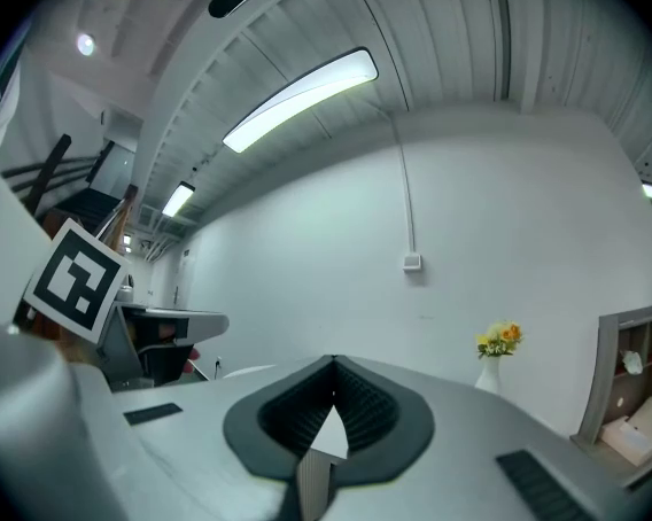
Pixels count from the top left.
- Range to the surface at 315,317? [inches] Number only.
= 38.2
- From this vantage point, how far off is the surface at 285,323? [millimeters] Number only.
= 1074
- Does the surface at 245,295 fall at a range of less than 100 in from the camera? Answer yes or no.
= yes
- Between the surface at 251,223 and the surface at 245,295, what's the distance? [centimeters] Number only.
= 69.4
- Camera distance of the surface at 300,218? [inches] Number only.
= 49.3
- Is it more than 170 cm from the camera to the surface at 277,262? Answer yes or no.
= no
